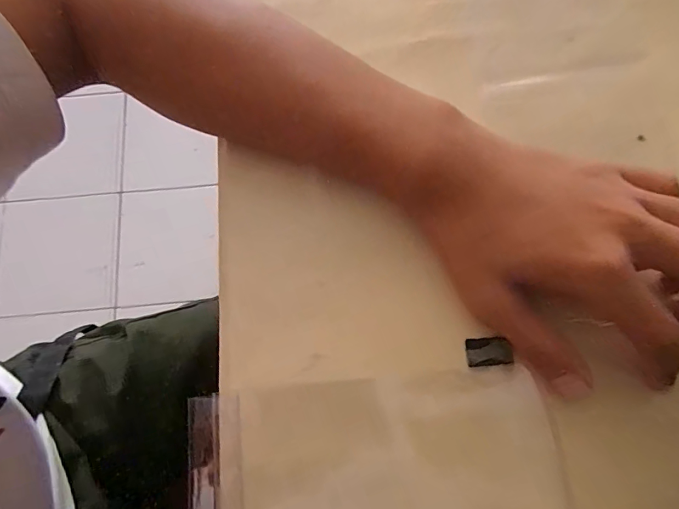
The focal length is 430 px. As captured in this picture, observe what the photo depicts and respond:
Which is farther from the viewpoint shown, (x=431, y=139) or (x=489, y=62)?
(x=489, y=62)

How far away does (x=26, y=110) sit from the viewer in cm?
22.5

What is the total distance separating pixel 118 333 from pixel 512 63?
1.568 feet

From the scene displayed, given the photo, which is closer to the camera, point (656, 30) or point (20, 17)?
point (20, 17)

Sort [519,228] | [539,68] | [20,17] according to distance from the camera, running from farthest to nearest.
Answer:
[539,68], [20,17], [519,228]

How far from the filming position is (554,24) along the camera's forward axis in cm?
27.2

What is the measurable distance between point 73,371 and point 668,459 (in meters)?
0.519

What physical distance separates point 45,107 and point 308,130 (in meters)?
0.144

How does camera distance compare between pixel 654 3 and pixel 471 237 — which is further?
pixel 654 3

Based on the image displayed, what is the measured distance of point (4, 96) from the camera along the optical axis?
213 mm

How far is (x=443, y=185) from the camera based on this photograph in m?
0.206

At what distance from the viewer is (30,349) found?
51.9cm

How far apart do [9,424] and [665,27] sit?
1.704 ft

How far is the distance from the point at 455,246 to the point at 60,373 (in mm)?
458

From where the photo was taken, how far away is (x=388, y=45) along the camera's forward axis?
0.886 feet

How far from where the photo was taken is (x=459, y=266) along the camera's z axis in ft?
0.697

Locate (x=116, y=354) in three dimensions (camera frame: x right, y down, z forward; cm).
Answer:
(-24.9, 11.2, 47.8)

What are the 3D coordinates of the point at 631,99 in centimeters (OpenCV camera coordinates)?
(17.6, -9.4, 25.9)

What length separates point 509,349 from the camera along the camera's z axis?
21.2cm

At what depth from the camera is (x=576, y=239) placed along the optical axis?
0.190 m

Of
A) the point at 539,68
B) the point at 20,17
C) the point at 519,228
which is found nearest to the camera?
the point at 519,228

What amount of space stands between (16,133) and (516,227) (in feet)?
0.844

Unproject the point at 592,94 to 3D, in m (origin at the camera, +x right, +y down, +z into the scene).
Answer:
(0.153, -0.097, 0.259)
